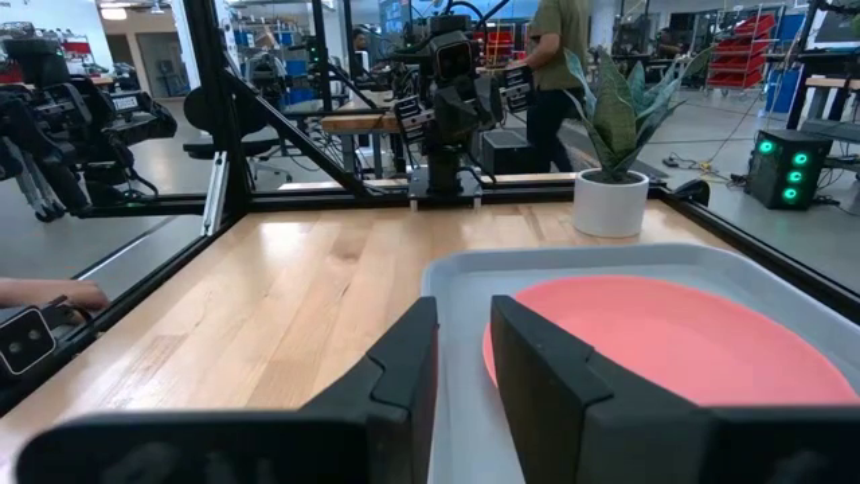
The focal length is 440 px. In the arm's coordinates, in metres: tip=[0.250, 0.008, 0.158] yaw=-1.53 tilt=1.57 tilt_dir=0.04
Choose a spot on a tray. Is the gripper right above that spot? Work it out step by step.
Tray: at (473, 457)
Spot straight below the gripper: below the picture
Offset right in the picture ≈ 0.010 m
Offset up in the picture ≈ 0.112 m
Picture right, in the arm's axes = (cos(yaw), sin(yaw)) = (cos(-1.53), sin(-1.53)) = (0.041, -0.999)
Picture up, in the arm's axes = (-sin(yaw), cos(yaw)) = (0.999, 0.041)
Move = offset right · picture right + offset up · picture up = 0.010 · (0.041, -0.999) + 0.112 · (0.999, 0.041) = (0.112, -0.005) m
Goal = tip + move = (0.250, 0.008) + (0.112, -0.005) = (0.362, 0.003) m
Length of the move = √(0.112² + (-0.005)²) = 0.112 m
Lined up (within 0.02 m)? 0.112 ≥ 0.02, so no
